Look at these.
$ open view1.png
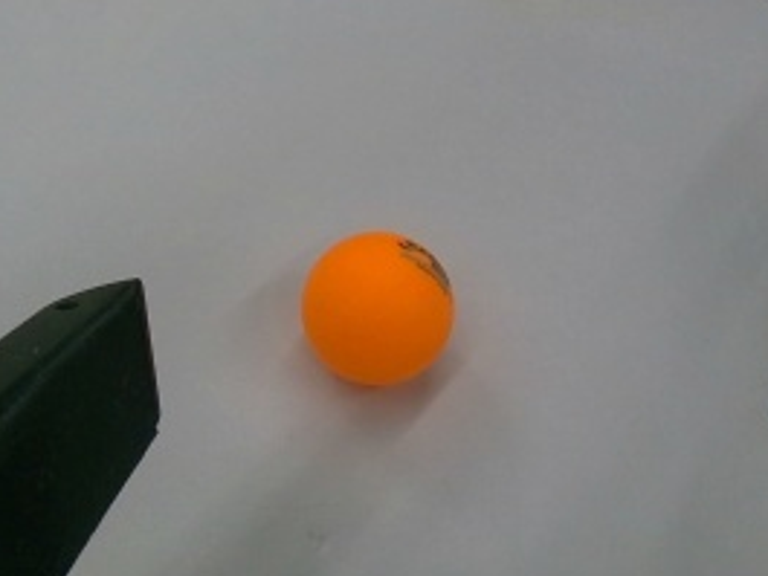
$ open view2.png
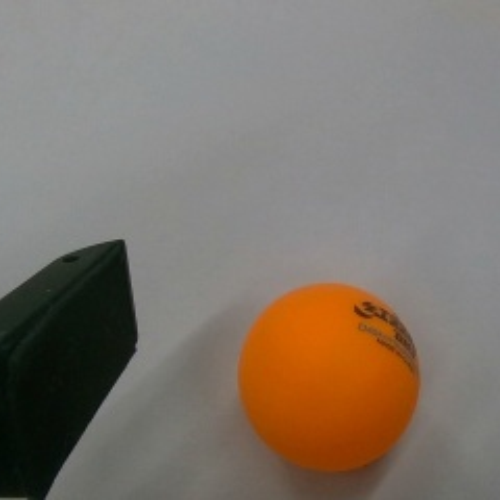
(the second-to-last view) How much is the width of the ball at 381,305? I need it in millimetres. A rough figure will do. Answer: Around 38mm across.
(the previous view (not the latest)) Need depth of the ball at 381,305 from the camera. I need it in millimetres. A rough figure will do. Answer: Looks like 153mm.
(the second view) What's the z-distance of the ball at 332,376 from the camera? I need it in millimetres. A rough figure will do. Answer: Somewhere near 87mm.
